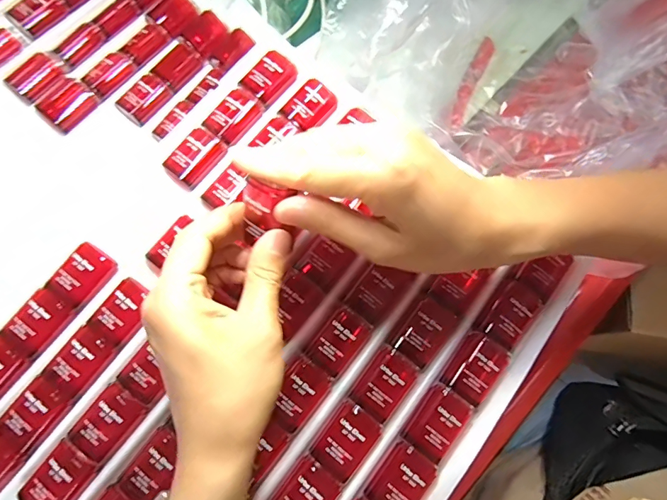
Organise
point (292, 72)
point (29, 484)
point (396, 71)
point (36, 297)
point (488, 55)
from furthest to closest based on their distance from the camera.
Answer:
1. point (488, 55)
2. point (396, 71)
3. point (292, 72)
4. point (36, 297)
5. point (29, 484)

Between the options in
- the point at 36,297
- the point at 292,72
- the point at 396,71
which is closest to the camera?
the point at 36,297

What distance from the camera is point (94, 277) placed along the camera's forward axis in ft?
0.951

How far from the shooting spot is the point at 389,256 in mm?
204

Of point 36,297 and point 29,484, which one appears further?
point 36,297

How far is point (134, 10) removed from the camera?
0.397m

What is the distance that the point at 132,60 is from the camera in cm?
38.2

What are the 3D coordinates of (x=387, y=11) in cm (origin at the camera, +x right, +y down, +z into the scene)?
(3.1, -13.8, 24.3)

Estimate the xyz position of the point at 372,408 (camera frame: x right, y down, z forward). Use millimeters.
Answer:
(25, 100, 267)

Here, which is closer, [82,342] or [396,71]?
[82,342]

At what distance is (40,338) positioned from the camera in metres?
0.279

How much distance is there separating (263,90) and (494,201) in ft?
0.662

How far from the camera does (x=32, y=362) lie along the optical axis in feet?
0.911

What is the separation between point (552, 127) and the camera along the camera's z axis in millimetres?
419

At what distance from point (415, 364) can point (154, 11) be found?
0.397 meters

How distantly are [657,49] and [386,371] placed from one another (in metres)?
0.378

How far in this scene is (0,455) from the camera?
0.850 ft

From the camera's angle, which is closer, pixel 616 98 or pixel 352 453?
pixel 352 453

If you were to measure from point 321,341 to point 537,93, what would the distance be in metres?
0.341

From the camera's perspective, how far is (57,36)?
382mm

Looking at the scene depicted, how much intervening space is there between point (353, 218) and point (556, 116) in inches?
12.89

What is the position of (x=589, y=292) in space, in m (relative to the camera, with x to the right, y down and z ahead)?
(0.229, 0.038, 0.377)

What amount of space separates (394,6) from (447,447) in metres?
0.267
